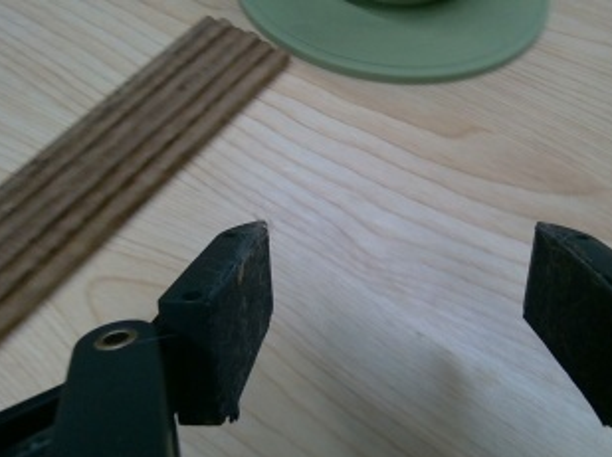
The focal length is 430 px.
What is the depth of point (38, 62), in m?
0.18
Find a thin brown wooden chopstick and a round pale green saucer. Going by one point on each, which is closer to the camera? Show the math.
Thin brown wooden chopstick: pixel (197, 93), depth ≈ 16.8 cm
Round pale green saucer: pixel (444, 40), depth ≈ 19.6 cm
Compare the depths: 16.8 < 19.6
Closer: thin brown wooden chopstick
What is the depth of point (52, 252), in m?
0.13
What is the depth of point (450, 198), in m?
0.16
